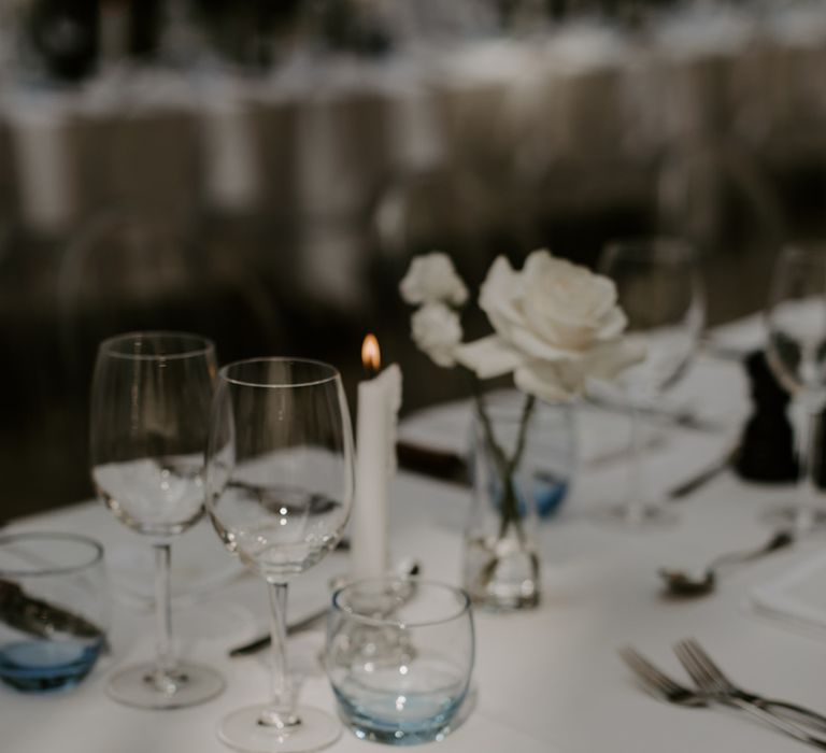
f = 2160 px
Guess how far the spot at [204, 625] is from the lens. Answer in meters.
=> 1.36 m.
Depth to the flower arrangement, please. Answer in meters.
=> 1.29 m.
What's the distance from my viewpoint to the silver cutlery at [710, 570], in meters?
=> 1.43 m.
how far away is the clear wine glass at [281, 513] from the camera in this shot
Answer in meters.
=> 1.17 m.
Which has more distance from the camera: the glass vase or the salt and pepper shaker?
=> The salt and pepper shaker.
